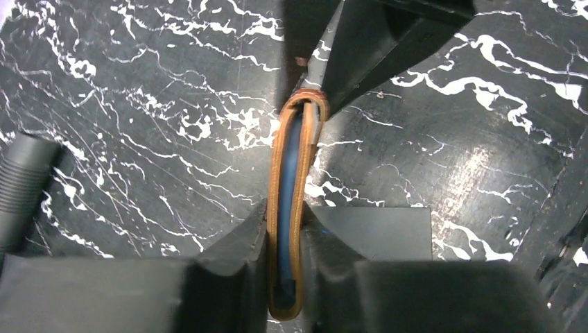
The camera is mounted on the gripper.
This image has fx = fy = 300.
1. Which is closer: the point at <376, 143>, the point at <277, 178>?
The nearer one is the point at <277, 178>.
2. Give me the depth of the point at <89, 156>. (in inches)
That's 14.6in.
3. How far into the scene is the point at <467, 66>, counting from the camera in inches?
Around 10.7in.
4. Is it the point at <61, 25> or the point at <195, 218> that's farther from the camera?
It would be the point at <61, 25>.
